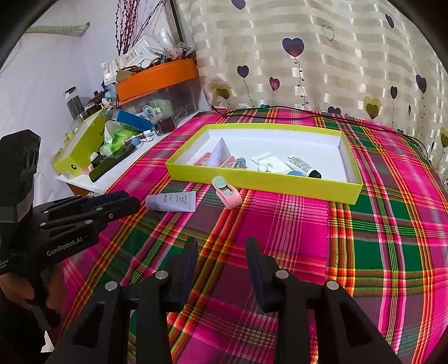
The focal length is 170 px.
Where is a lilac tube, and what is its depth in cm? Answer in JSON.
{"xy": [172, 202], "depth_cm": 22.0}
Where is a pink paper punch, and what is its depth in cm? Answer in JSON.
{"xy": [227, 193], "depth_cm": 20.8}
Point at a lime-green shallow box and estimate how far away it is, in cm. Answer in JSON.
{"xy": [260, 184], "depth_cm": 21.5}
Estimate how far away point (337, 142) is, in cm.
25.6
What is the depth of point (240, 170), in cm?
21.1
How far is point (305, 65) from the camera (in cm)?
34.9
